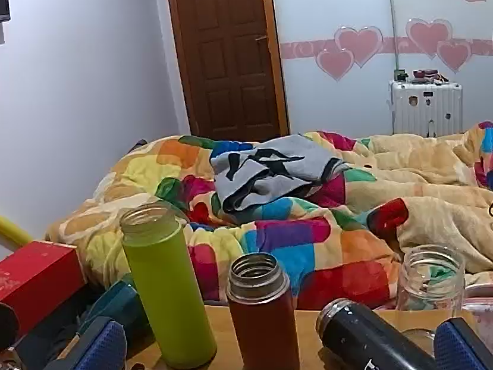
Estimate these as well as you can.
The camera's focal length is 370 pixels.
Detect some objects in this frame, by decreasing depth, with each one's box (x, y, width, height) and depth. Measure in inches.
- white suitcase: [391, 82, 72, 55]; 65.9 in
- gray garment: [211, 134, 139, 79]; 37.1 in
- green bottle: [120, 202, 96, 167]; 12.8 in
- clear glass jar: [396, 244, 69, 87]; 12.6 in

